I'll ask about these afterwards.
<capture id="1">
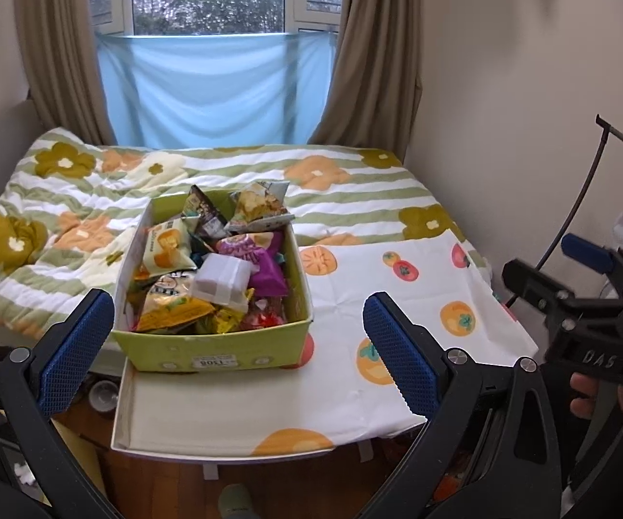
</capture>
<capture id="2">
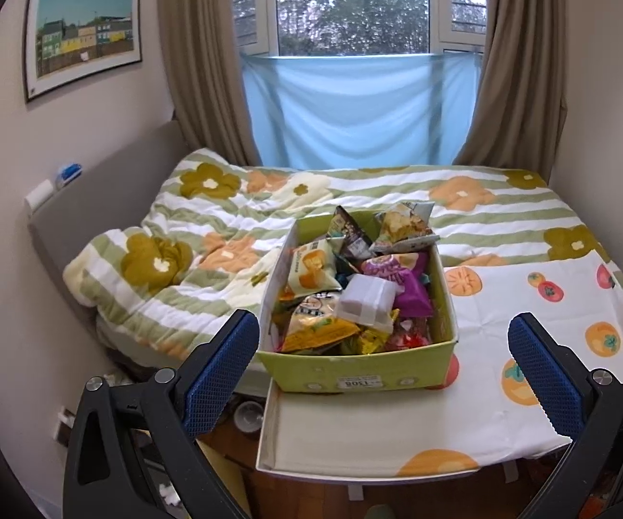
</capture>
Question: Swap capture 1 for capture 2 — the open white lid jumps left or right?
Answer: Right.

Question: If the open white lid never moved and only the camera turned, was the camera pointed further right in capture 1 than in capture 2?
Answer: Yes.

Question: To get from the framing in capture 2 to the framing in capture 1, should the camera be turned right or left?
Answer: Right.

